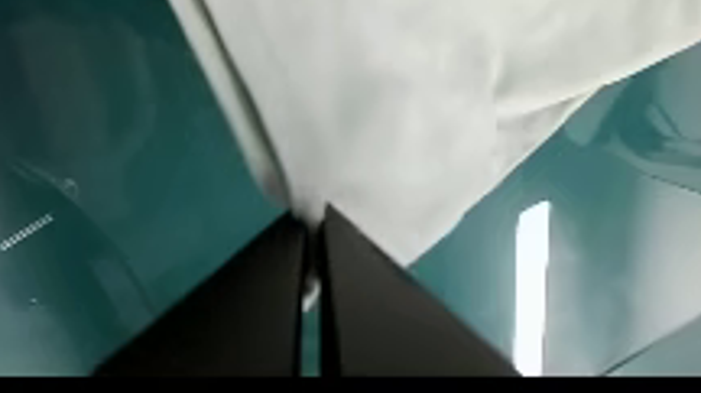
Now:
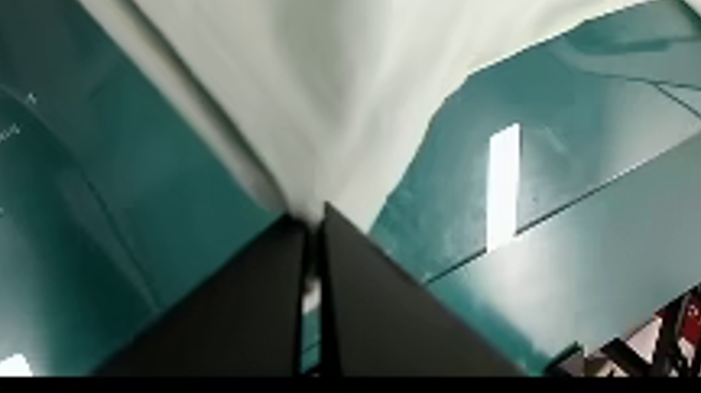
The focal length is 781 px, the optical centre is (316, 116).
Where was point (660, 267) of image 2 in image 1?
out of view
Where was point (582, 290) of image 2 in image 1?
out of view
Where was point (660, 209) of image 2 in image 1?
out of view
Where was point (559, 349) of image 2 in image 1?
out of view
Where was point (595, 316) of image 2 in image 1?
out of view
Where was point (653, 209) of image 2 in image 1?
out of view
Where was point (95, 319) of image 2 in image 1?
out of view
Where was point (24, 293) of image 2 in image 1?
out of view
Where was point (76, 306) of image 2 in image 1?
out of view
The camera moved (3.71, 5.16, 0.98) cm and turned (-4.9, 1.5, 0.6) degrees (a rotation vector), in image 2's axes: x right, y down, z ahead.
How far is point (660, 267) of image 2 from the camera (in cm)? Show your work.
Same point in image 1: out of view, so can't triangulate
Depth ≈ 61.7 cm
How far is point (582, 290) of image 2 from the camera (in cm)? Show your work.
Same point in image 1: out of view, so can't triangulate
Depth ≈ 57.6 cm
